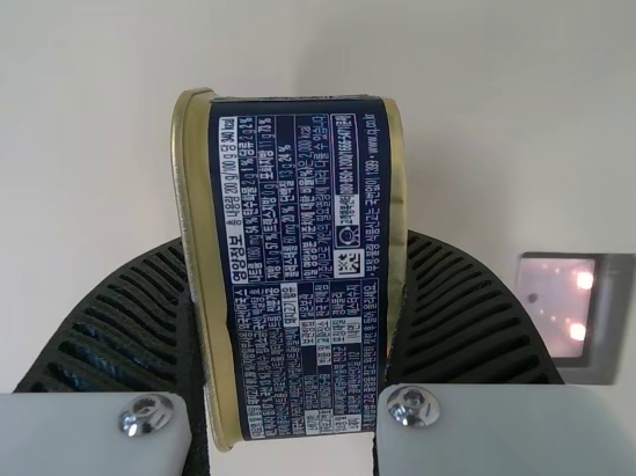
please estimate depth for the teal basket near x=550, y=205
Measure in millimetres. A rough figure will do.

I'd need a view that shows the teal basket, and this one doesn't.

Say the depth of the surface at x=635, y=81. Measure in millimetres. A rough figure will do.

173 mm

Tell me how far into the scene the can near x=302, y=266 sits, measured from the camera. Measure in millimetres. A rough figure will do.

96 mm

